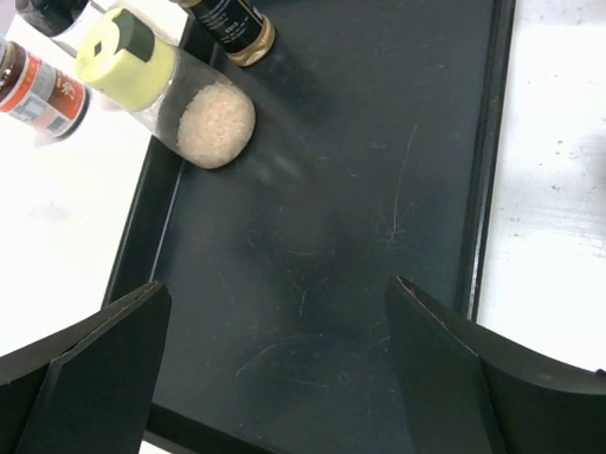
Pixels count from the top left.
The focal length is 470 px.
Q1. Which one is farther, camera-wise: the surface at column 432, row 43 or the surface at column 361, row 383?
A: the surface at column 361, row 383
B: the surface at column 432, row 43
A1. B: the surface at column 432, row 43

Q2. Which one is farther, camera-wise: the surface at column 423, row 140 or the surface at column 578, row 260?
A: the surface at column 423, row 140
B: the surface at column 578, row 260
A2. A: the surface at column 423, row 140

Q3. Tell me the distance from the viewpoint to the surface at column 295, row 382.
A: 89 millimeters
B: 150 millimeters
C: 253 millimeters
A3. C: 253 millimeters

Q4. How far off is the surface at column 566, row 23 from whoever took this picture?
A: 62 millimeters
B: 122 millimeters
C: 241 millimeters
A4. C: 241 millimeters

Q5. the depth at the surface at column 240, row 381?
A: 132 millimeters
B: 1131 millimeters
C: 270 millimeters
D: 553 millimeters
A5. C: 270 millimeters

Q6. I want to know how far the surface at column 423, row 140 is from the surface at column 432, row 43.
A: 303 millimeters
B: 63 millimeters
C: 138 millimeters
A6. B: 63 millimeters

